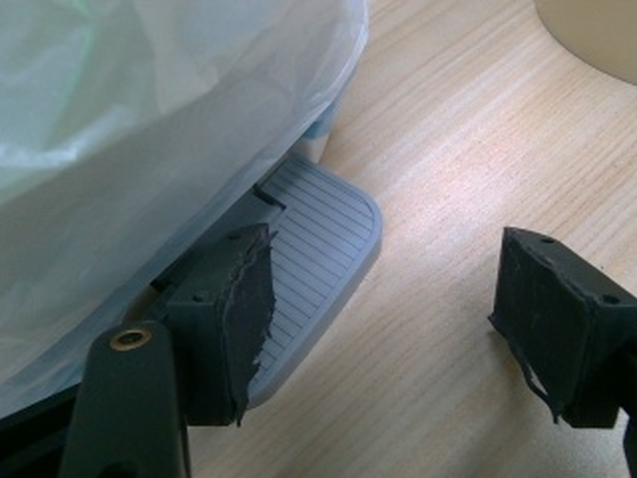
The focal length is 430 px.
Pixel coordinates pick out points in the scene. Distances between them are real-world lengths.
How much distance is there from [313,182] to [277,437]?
6.6 centimetres

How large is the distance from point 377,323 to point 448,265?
2.5 centimetres

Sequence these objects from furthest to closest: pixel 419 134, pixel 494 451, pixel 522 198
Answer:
1. pixel 419 134
2. pixel 522 198
3. pixel 494 451

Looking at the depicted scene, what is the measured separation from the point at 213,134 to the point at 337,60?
1.43 inches

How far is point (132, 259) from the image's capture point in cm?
8.0

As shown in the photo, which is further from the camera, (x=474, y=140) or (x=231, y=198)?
(x=474, y=140)

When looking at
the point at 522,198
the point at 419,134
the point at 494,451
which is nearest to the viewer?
the point at 494,451

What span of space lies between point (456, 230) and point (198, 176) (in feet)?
0.24

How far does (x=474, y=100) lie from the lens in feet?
0.48

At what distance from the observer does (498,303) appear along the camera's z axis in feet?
0.31

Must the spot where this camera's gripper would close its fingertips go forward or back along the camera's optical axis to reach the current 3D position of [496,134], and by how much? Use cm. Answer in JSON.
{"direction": "forward", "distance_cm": 2.5}

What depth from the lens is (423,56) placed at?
166mm

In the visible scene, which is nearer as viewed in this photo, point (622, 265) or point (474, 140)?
point (622, 265)

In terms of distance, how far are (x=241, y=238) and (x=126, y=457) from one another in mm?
49

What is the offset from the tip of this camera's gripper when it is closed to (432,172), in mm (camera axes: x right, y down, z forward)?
(18, -27, 22)

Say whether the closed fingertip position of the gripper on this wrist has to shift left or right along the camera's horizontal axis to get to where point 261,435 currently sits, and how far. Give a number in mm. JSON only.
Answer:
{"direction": "left", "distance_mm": 32}

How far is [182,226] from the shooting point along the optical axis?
0.08m

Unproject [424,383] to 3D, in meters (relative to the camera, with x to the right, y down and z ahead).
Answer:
(0.025, 0.034, 0.100)

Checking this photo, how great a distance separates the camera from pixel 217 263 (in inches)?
3.06

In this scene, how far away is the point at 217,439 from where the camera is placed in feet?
0.34

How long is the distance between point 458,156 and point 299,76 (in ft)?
0.22

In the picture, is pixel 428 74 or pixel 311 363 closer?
pixel 311 363

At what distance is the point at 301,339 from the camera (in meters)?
0.10

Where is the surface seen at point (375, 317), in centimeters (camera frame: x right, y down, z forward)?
(1.5, 2.0, 11.1)

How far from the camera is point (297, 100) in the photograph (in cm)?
9.3

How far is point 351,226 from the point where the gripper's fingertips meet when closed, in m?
0.01

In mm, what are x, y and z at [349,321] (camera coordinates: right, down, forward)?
(8, 21, 112)
